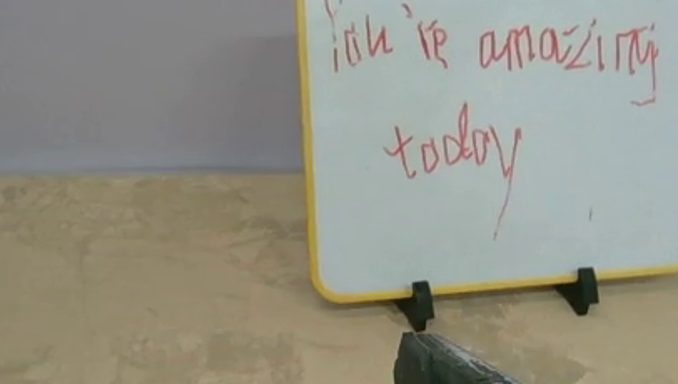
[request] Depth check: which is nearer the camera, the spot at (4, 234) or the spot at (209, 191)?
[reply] The spot at (4, 234)
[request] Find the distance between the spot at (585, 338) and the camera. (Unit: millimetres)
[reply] ~613 millimetres
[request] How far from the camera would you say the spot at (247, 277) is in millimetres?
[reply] ~605 millimetres
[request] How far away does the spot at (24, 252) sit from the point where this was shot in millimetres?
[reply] ~585 millimetres
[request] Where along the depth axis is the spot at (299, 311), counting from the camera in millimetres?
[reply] ~583 millimetres
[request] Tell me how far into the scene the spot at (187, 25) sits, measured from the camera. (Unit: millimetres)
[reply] ~654 millimetres
